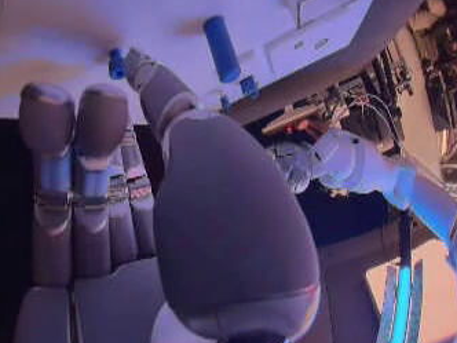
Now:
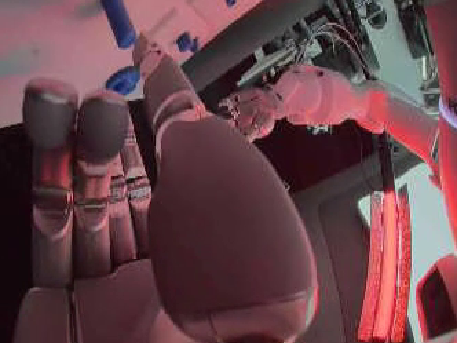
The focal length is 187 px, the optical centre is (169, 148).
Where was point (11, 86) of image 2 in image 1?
[73, 78]
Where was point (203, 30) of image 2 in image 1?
[265, 77]
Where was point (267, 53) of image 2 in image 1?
[296, 106]
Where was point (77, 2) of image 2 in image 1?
[179, 13]
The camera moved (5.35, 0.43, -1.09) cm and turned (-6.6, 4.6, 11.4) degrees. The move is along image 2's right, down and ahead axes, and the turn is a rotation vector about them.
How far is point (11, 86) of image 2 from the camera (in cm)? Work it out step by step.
In image 1: (73, 78)
Lens distortion: too large to triangulate
Depth ≈ 14.0 cm
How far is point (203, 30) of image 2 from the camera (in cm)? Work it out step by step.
In image 1: (265, 77)
Lens distortion: too large to triangulate
Depth ≈ 28.3 cm
